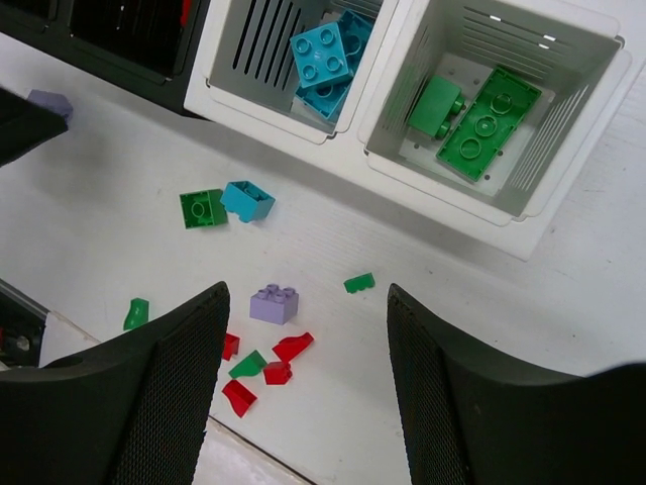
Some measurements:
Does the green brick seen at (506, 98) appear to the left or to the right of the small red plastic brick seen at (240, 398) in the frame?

right

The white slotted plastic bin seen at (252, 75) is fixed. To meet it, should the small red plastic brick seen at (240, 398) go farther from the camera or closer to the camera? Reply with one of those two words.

closer

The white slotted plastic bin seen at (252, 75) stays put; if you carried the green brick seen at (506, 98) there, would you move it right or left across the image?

left

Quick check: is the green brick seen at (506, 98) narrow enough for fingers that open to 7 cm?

yes

